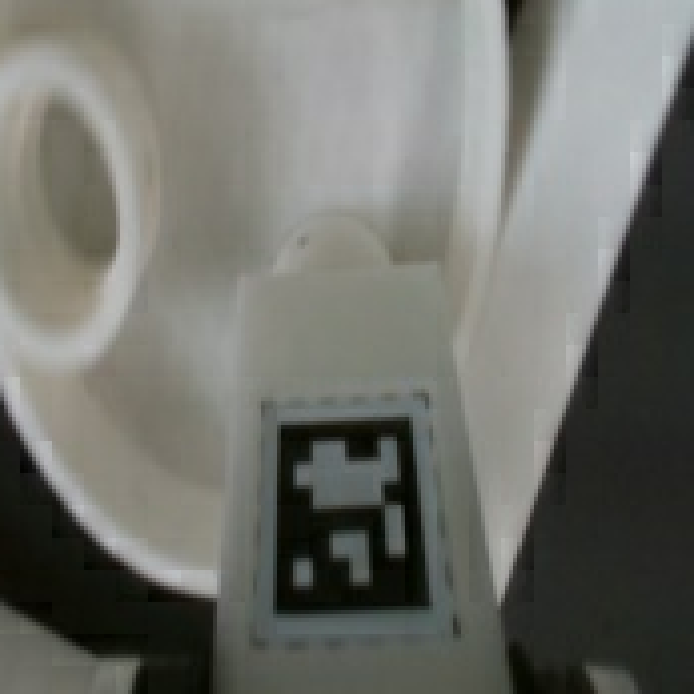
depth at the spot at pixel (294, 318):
9.5 centimeters
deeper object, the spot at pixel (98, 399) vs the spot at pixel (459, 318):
The spot at pixel (98, 399)
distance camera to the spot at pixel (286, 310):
9.6 centimeters
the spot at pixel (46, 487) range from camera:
16.0 centimeters
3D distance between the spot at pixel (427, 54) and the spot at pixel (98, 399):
8.8 centimeters
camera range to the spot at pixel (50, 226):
13.9 centimeters
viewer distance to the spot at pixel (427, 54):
13.8 centimeters
